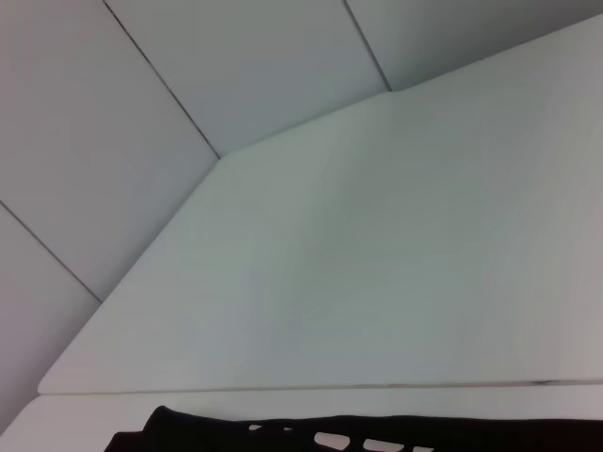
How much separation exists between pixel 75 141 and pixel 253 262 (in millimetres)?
422

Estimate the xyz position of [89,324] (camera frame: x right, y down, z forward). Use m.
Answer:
(-0.337, 0.149, 0.889)

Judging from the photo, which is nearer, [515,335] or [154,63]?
[515,335]

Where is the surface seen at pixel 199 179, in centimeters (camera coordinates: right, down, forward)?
(-21.4, -9.7, 113.2)

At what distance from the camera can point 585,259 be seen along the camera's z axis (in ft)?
1.419

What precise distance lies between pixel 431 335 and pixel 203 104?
2.507ft

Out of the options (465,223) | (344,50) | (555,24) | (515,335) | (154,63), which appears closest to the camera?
(515,335)

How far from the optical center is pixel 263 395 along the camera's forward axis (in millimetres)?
520

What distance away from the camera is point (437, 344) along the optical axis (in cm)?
44.9

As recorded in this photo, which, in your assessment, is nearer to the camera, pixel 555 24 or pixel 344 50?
pixel 555 24

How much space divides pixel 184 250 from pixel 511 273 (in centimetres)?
56.5

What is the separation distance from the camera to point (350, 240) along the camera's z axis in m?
0.640

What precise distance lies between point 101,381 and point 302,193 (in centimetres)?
36.0

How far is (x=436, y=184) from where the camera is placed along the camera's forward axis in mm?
631

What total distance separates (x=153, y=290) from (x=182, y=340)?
0.190 meters

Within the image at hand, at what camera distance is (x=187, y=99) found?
109.2cm

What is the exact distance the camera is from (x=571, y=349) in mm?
380

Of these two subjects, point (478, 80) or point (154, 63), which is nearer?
point (478, 80)

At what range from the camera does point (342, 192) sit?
74.2 centimetres

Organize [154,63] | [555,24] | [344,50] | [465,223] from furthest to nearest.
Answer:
[154,63], [344,50], [555,24], [465,223]

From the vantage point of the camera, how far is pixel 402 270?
545mm

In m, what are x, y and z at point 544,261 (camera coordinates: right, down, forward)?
(0.187, 0.026, 0.454)

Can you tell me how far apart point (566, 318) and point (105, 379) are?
54.9cm
